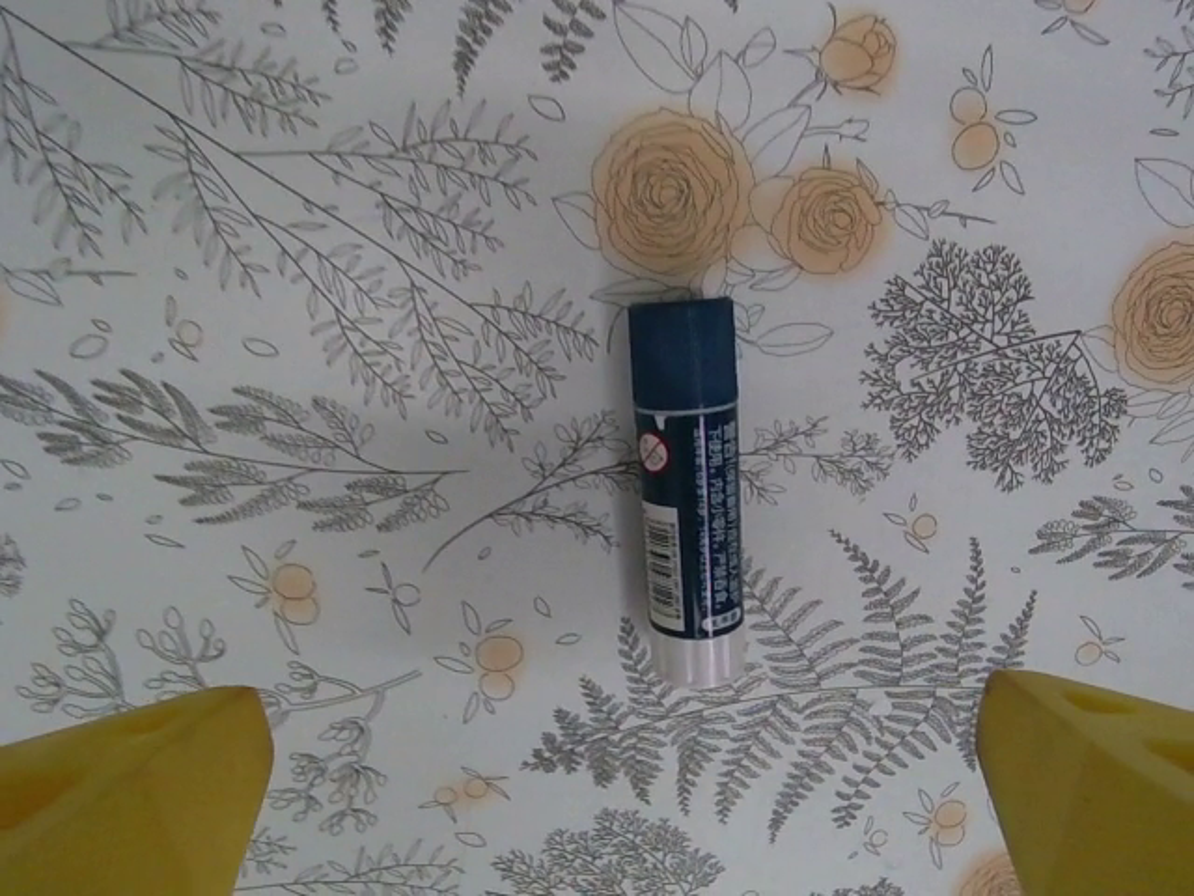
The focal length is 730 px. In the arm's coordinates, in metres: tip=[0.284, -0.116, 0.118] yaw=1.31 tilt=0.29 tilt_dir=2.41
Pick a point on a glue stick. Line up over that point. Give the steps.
Glue stick: pixel (683, 495)
Spot straight below the gripper: (560, 506)
Gap right in the image: about 0.027 m
Gap up in the image: about 0.008 m
Image right, in the arm's axes = (cos(yaw), sin(yaw)) = (cos(1.31), sin(1.31)) = (0.258, 0.966)
Image up, in the arm's axes = (-sin(yaw), cos(yaw)) = (-0.966, 0.258)
Move = gap right * image right + gap up * image up = 0.027 * (0.258, 0.966) + 0.008 * (-0.966, 0.258) = (-0.001, 0.028) m
Target = tip + move = (0.284, -0.116) + (-0.001, 0.028) = (0.283, -0.088) m
Length of the move = sqrt((-0.001)^2 + 0.028^2) = 0.028 m
Lined up before moving (within 0.02 m)? 0.028 >= 0.02, so no
